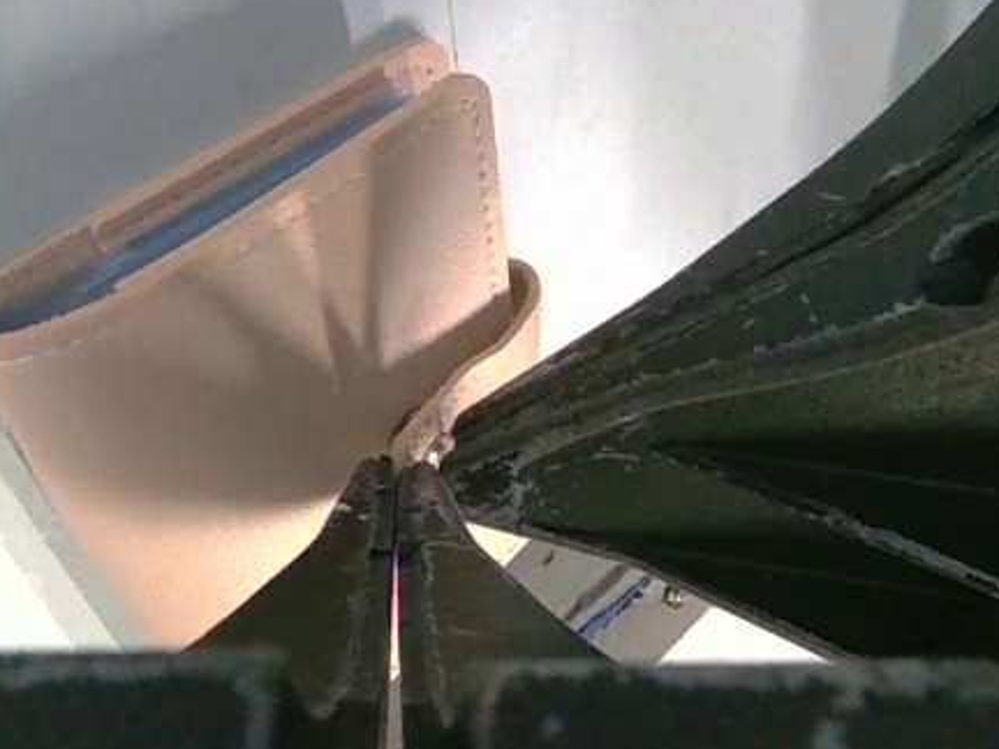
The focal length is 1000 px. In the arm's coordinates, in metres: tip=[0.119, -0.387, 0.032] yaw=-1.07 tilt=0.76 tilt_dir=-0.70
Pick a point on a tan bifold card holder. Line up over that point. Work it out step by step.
Tan bifold card holder: pixel (255, 334)
Where the gripper would land: (301, 412)
Error right in the image ≈ -0.018 m
Error up in the image ≈ 0.032 m
Image right, in the arm's axes = (cos(yaw), sin(yaw)) = (cos(-1.07), sin(-1.07)) = (0.480, -0.877)
Image up, in the arm's axes = (-sin(yaw), cos(yaw)) = (0.877, 0.480)
Move = error right * image right + error up * image up = -0.018 * (0.480, -0.877) + 0.032 * (0.877, 0.480) = (0.019, 0.031) m
Target = tip + move = (0.119, -0.387) + (0.019, 0.031) = (0.138, -0.356) m
Distance to move = sqrt(0.019^2 + 0.031^2) = 0.036 m
Lined up before moving (within 0.02 m)? 0.036 >= 0.02, so no
